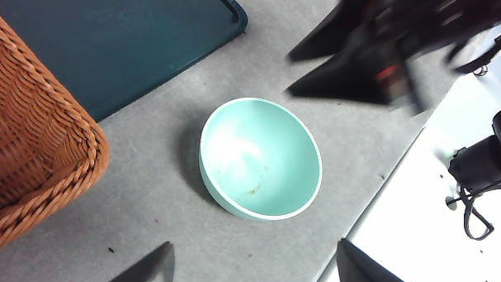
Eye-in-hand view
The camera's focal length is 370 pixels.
How far should the hand move laterally to line up with the basket at pixel <28, 152>?
[A] left 185 millimeters
[B] right 185 millimeters
=> A
From the camera, how far is the basket at pixel <28, 152>?
[A] 303 millimeters
[B] 88 millimeters
[C] 201 millimeters
[D] 133 millimeters
=> A
